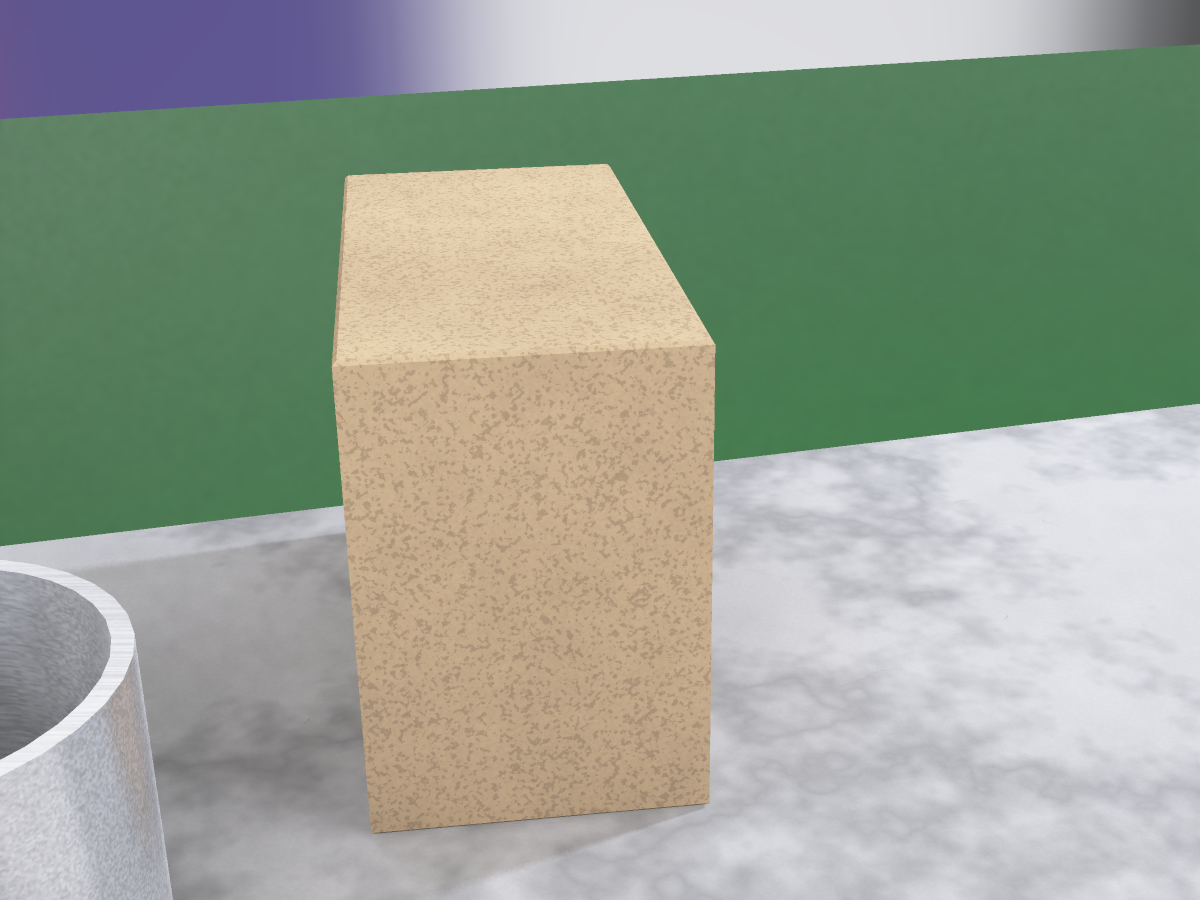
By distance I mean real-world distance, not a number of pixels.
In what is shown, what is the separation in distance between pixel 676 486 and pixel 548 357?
0.108 ft

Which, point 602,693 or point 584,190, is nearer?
point 602,693

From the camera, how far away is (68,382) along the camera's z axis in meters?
2.42

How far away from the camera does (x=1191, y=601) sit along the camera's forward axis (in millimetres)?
379

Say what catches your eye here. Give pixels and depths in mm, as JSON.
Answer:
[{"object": "box", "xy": [523, 498], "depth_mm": 278}]

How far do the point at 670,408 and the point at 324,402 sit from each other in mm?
2091

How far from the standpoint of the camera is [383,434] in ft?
0.89

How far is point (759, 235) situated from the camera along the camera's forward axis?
3109 millimetres

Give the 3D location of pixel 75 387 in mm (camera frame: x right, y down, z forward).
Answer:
(-775, -92, 2398)

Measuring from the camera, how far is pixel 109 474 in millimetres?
2098

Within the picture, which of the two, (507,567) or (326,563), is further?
(326,563)

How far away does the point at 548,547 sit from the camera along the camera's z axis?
0.28 meters

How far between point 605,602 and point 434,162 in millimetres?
3526

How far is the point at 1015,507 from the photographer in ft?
1.40

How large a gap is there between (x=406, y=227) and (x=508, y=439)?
3.34 inches

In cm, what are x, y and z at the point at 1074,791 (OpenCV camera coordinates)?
(9.1, 6.5, 31.0)

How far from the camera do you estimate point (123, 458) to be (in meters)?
2.15

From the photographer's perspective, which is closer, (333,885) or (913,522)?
(333,885)
